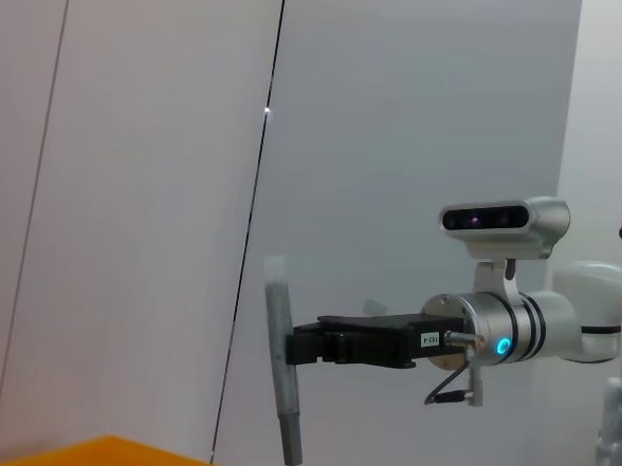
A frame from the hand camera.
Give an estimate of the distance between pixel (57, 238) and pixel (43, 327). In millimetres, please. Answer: 78
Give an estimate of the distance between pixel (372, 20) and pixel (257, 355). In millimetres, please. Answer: 486
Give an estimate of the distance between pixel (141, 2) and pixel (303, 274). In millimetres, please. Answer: 404
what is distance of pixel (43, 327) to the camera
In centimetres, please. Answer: 55.9
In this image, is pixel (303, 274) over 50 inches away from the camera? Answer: nope
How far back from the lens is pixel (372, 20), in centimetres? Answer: 88.8
